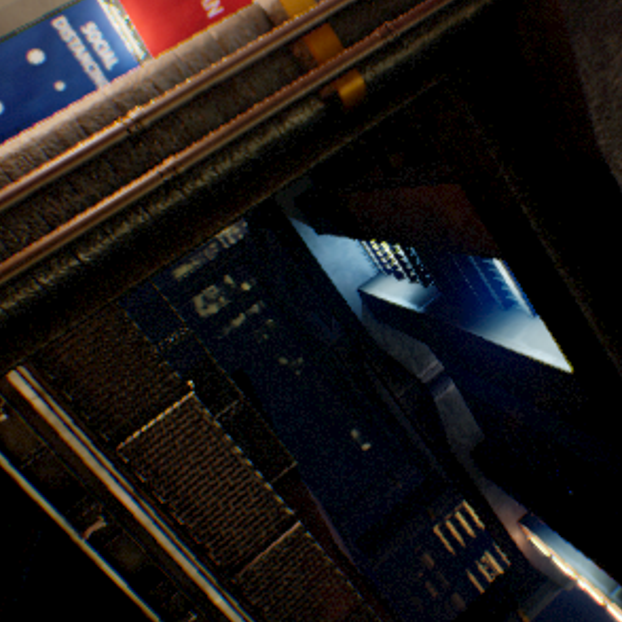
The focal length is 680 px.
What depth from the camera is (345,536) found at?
110ft

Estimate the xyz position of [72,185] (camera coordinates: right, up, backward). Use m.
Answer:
(-2.23, 1.26, -7.17)

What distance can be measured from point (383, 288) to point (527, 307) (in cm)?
1272

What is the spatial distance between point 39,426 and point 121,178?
159 inches

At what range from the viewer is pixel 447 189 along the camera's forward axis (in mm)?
15027

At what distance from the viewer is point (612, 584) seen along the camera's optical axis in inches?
1186

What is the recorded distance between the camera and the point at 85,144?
6815 millimetres

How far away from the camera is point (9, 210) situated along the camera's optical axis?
22.3 feet

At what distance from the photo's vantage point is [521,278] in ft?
34.5

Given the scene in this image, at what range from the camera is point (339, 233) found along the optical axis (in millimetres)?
29266

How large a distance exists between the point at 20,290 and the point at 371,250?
2604 centimetres

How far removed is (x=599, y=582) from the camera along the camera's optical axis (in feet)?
101

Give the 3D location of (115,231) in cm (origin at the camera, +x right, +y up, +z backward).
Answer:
(-187, 83, -730)

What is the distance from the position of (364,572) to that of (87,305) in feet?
81.0

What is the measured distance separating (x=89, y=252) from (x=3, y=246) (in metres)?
0.73

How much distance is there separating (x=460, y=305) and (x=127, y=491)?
16082 millimetres

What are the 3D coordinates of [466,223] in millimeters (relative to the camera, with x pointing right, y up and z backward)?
(3684, 2079, -15333)

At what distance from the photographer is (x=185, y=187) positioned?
736cm
